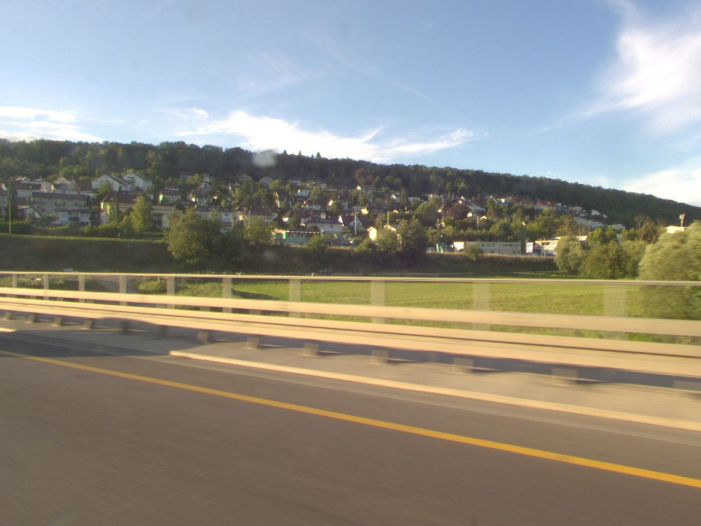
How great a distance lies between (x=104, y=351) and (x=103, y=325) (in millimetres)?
3370

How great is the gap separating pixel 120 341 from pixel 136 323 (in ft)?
8.27

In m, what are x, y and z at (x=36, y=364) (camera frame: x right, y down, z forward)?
(-4.85, 1.52, 8.47)

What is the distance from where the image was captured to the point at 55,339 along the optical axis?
11436 mm

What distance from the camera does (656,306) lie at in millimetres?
42844

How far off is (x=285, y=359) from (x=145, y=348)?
3.14m

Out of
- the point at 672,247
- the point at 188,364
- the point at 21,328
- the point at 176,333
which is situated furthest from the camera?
the point at 672,247

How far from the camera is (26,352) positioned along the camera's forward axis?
31.8 ft

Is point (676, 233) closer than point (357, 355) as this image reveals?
No

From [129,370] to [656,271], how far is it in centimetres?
4442

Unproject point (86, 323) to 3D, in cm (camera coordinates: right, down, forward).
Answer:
(-642, 142, 1328)

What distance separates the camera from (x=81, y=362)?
8.68 metres

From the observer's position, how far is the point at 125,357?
29.8 ft

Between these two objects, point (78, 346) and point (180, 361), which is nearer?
point (180, 361)

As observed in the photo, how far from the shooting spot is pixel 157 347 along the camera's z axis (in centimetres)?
968

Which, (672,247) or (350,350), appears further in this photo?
(672,247)

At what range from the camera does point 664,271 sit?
4137 cm

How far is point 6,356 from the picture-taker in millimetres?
9259

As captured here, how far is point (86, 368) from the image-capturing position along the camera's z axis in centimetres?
809

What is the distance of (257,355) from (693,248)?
42.0m

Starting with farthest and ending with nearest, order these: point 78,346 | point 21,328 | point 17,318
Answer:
point 17,318 → point 21,328 → point 78,346

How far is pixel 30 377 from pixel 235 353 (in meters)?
2.83

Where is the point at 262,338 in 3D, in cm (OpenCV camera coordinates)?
(-166, 140, 1016)
